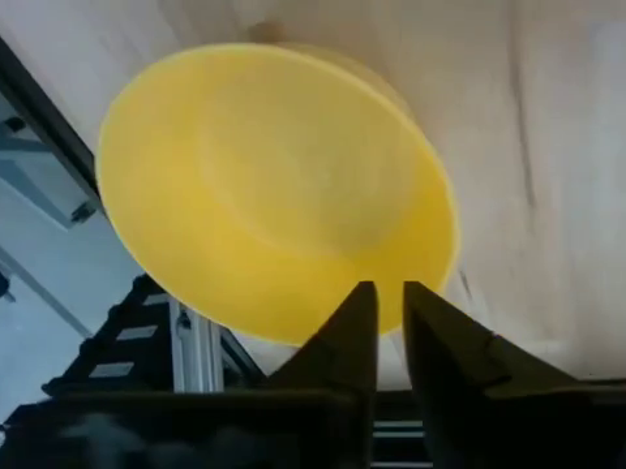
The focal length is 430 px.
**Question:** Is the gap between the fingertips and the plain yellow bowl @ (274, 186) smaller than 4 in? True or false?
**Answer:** true

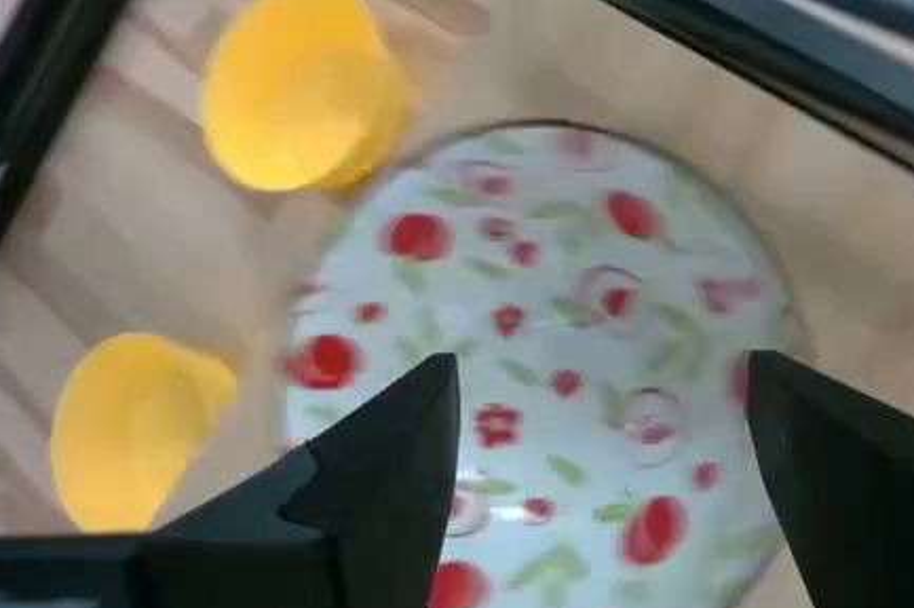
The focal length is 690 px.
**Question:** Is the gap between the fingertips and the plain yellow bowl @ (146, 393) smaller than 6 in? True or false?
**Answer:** false

